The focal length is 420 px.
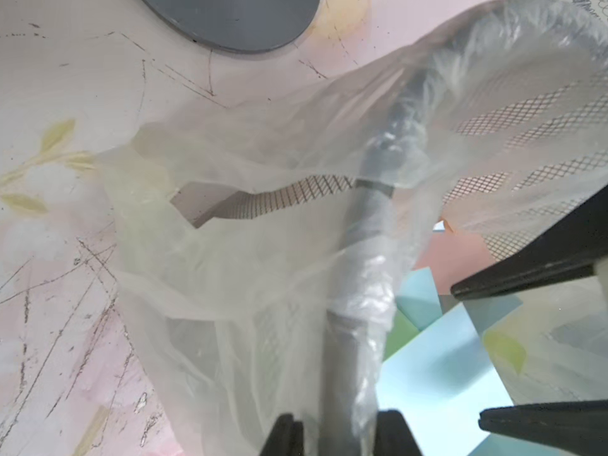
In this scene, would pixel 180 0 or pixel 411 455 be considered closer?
pixel 411 455

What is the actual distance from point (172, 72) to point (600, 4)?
2.073 ft

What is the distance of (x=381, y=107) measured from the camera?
3.88 inches

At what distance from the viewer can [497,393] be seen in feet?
0.700

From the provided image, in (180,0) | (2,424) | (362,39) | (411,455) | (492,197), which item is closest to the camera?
(411,455)

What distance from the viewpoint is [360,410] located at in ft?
0.274

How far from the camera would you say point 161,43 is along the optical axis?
337 millimetres

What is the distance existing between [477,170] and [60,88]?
0.281m

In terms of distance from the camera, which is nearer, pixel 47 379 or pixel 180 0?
pixel 47 379

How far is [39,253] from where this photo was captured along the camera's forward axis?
0.290 m

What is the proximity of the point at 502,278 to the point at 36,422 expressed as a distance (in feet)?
0.935

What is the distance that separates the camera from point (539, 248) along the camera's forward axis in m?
0.153

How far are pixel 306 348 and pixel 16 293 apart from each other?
0.262 metres

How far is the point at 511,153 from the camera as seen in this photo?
0.220 metres

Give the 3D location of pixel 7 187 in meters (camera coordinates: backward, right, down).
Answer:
(-0.285, -0.185, -0.025)

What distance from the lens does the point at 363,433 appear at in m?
0.084

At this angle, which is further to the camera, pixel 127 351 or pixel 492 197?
pixel 127 351

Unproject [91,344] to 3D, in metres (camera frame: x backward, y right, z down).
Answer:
(-0.301, -0.139, 0.071)

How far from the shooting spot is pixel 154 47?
33.4 cm

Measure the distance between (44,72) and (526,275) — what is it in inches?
12.47

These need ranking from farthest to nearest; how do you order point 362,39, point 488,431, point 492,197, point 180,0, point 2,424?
point 362,39
point 180,0
point 2,424
point 492,197
point 488,431

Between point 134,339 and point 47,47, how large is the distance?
0.196m

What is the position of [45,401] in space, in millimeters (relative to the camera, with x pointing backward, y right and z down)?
(-287, -159, 99)
